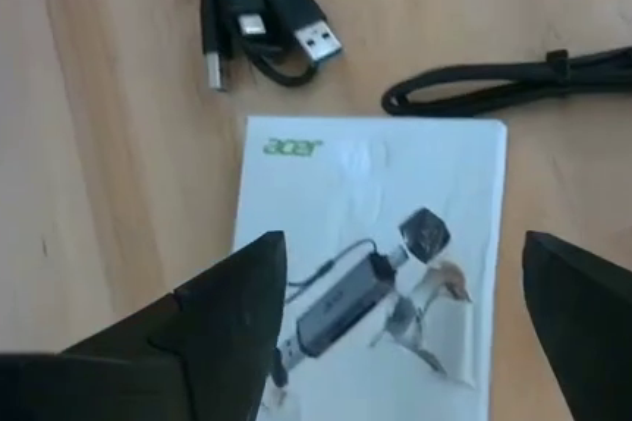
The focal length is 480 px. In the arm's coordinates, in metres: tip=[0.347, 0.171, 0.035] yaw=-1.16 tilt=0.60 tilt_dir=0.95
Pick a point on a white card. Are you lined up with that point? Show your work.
White card: pixel (368, 258)
Spot straight below the gripper: (440, 256)
Error right in the picture ≈ -0.021 m
Error up in the picture ≈ -0.001 m
Picture right, in the arm's axes = (cos(yaw), sin(yaw)) = (cos(-1.16), sin(-1.16)) = (0.399, -0.917)
Picture up, in the arm's axes = (-sin(yaw), cos(yaw)) = (0.917, 0.399)
Move = error right * picture right + error up * picture up = -0.021 * (0.399, -0.917) + (-0.001) * (0.917, 0.399) = (-0.009, 0.019) m
Goal = tip + move = (0.347, 0.171) + (-0.009, 0.019) = (0.338, 0.190) m
Length of the move = sqrt((-0.009)^2 + 0.019^2) = 0.021 m
Lined up (within 0.02 m)? 0.021 >= 0.02, so no
